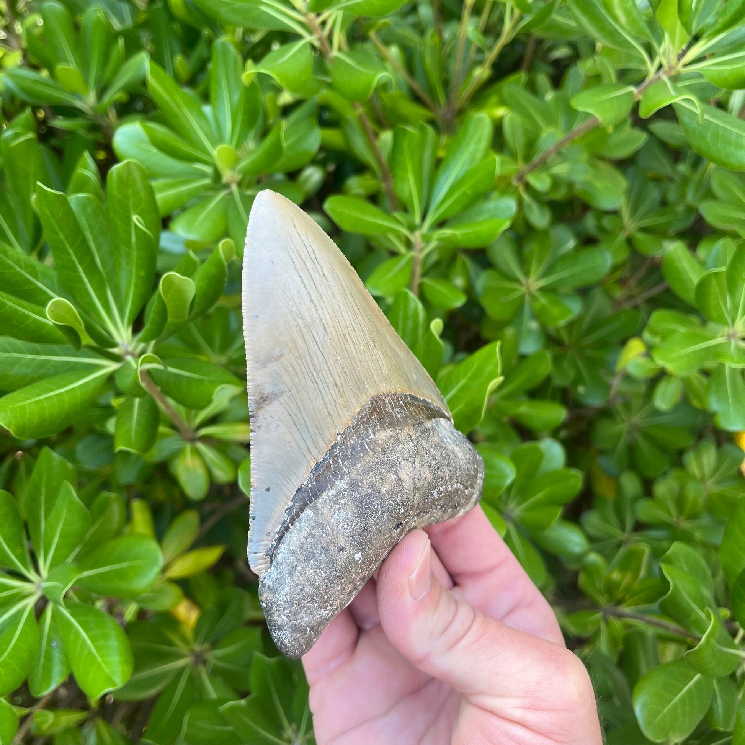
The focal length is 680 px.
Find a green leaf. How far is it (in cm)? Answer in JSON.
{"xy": [133, 234], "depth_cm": 24.8}
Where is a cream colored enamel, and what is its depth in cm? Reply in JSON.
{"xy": [308, 357], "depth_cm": 22.5}
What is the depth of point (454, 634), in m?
0.234
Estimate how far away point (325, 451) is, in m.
0.227
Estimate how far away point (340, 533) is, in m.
0.221
